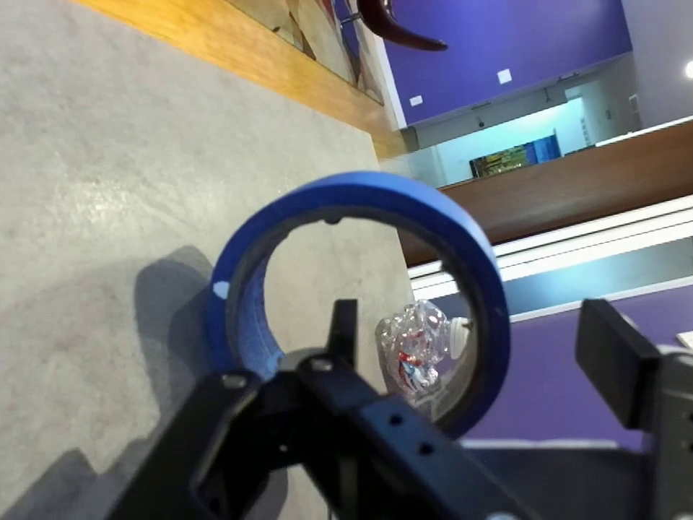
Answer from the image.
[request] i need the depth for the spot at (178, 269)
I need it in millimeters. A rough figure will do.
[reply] 169 millimeters
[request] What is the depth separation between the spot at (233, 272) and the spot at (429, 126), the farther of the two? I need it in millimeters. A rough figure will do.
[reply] 5640 millimeters
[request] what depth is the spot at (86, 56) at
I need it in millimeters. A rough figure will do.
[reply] 154 millimeters
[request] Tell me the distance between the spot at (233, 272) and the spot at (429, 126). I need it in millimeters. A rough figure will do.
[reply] 5906 millimeters
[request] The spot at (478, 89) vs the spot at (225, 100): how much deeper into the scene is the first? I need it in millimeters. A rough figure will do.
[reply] 4665 millimeters
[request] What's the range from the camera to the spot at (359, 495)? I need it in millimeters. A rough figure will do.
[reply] 103 millimeters
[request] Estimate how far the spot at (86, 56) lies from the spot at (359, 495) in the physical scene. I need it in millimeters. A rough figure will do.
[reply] 138 millimeters
